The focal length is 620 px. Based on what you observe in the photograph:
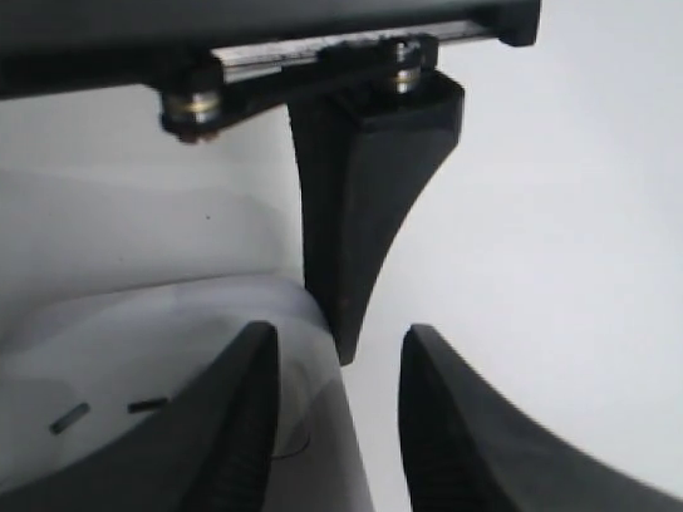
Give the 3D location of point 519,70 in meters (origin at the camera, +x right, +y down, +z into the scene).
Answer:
(0.065, -0.068, 0.226)

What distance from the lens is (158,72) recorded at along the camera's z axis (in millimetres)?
74

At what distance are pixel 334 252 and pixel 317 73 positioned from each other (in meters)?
0.04

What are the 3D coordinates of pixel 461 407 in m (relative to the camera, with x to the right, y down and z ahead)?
(0.016, 0.021, 0.086)

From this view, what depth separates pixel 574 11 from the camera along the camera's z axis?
0.25 m

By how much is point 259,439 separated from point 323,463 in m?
0.03

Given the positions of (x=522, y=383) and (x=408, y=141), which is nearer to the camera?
(x=408, y=141)

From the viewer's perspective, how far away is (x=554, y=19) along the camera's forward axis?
0.24m

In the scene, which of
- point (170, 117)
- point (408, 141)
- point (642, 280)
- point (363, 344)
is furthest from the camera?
point (642, 280)

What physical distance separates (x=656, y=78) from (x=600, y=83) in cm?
2.6

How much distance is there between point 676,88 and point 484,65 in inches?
3.15

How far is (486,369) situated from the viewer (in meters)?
0.17

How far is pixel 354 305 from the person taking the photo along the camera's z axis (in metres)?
0.13

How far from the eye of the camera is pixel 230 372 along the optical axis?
0.310ft

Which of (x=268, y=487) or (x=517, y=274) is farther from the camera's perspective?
(x=517, y=274)

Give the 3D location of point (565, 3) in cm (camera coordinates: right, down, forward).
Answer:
(9.0, -10.2, 24.8)

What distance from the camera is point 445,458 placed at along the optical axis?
0.275 ft

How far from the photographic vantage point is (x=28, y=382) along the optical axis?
0.385 feet

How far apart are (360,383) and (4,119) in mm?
122

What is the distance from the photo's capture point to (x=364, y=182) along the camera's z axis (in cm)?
10.8

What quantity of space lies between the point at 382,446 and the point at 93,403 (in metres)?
0.07

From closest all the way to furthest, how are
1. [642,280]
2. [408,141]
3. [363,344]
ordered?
1. [408,141]
2. [363,344]
3. [642,280]

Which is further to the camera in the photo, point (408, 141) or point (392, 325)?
point (392, 325)
